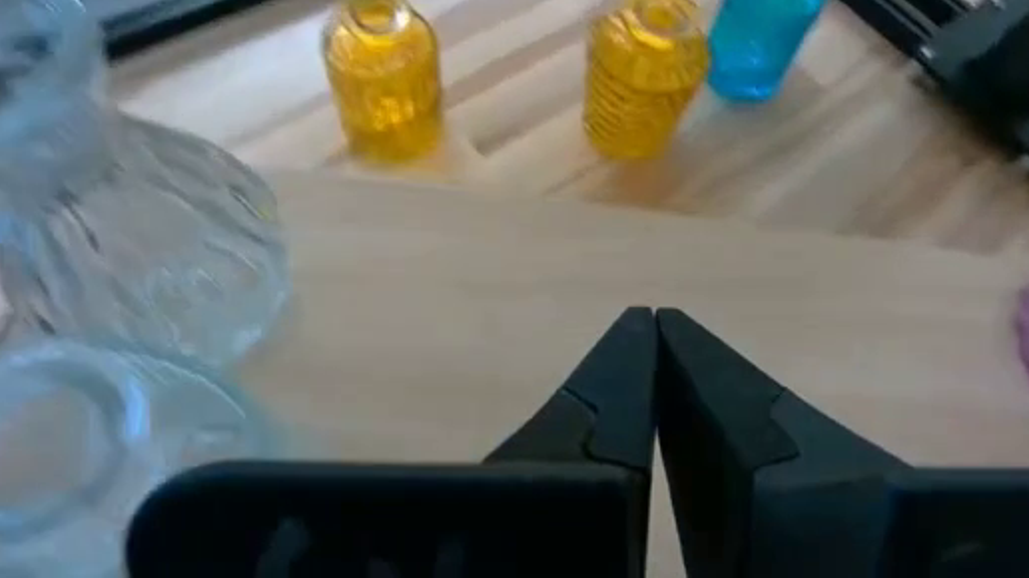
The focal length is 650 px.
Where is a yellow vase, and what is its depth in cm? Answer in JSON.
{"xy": [647, 40], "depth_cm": 35.0}
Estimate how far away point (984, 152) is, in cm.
47.9
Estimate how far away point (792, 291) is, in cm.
23.1
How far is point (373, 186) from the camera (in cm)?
22.3
